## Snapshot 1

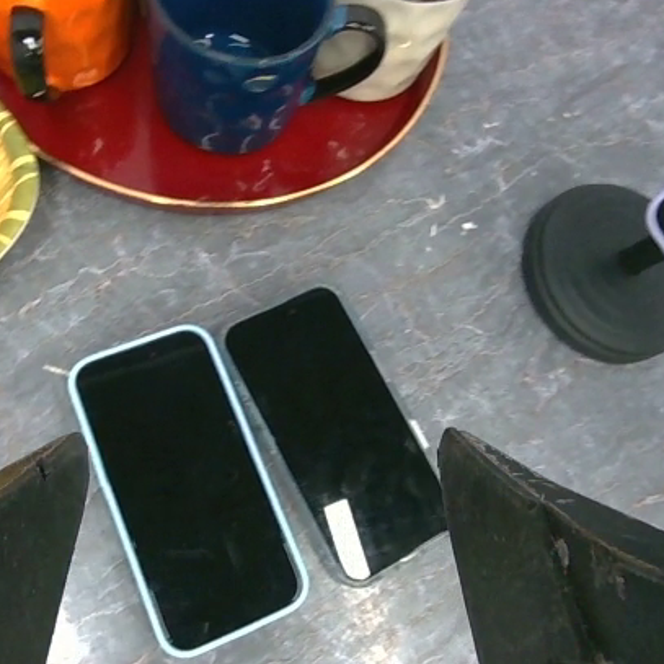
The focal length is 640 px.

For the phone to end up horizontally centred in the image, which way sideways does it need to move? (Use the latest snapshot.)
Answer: right
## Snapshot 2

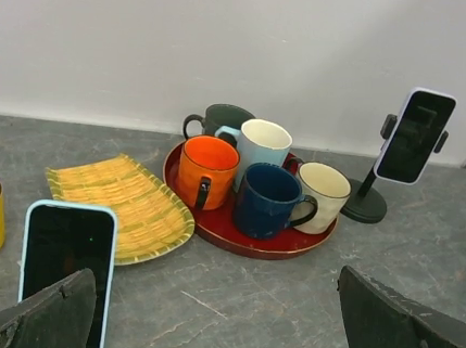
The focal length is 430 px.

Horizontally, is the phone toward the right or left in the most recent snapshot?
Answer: right
